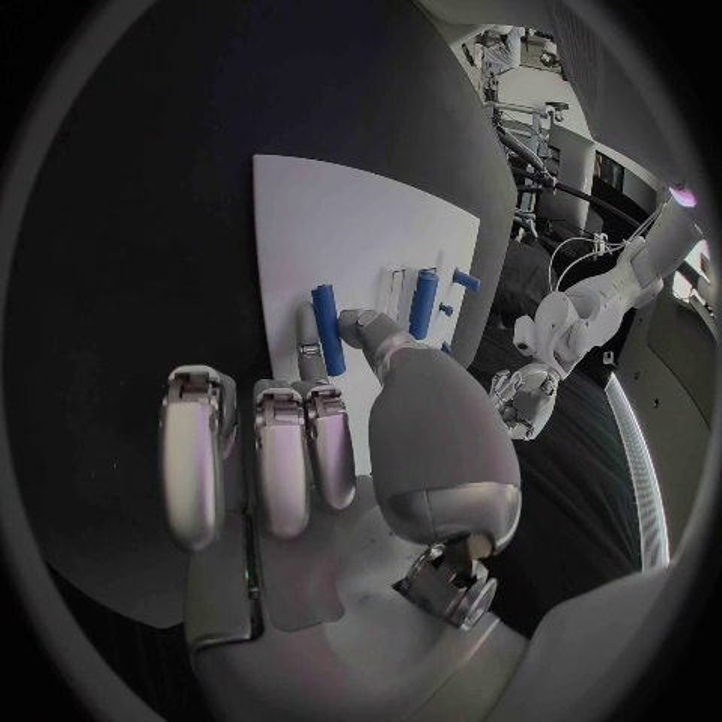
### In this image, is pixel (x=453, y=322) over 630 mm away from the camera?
no

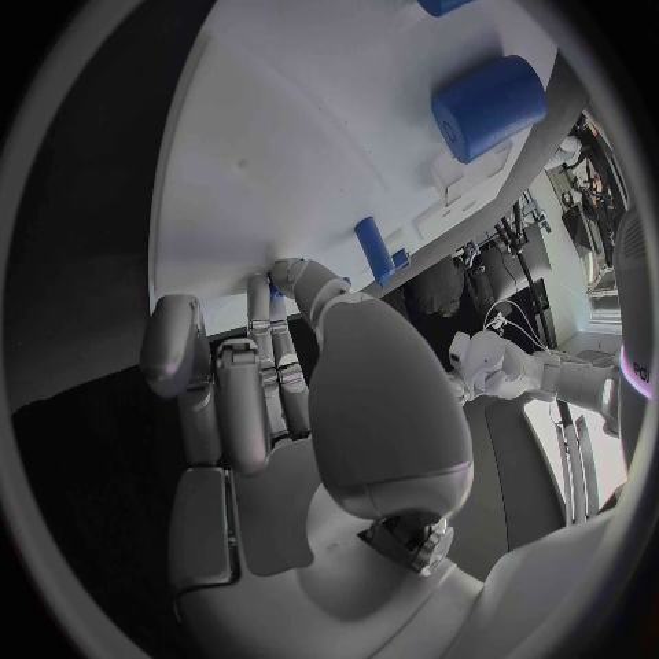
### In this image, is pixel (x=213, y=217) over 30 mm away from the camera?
yes

